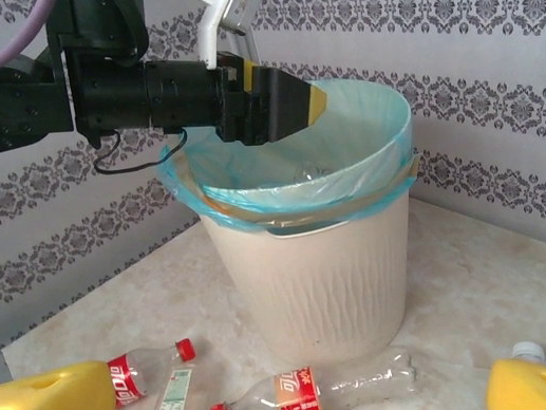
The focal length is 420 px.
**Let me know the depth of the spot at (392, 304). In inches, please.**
19.8 inches.

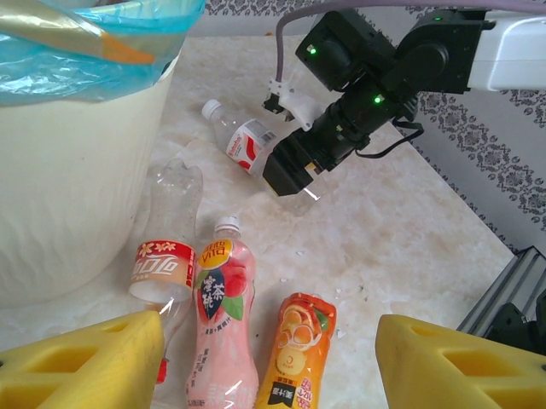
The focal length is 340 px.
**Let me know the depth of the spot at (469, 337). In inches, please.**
3.0 inches.

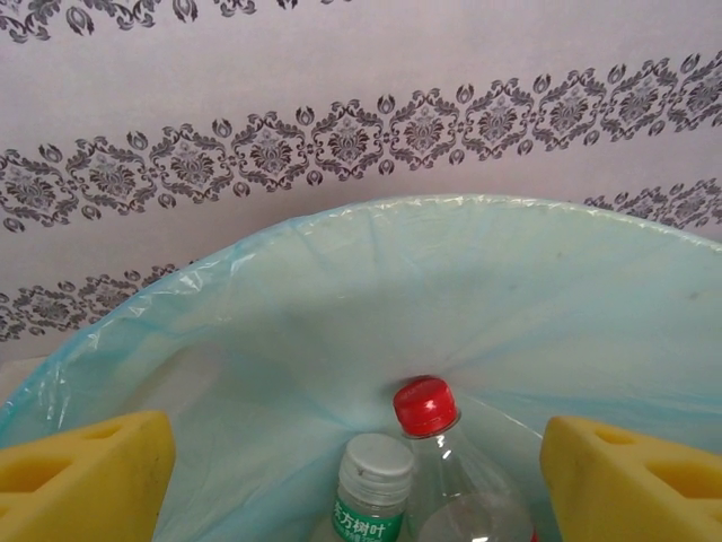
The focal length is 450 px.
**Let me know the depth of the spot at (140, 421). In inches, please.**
3.3 inches.

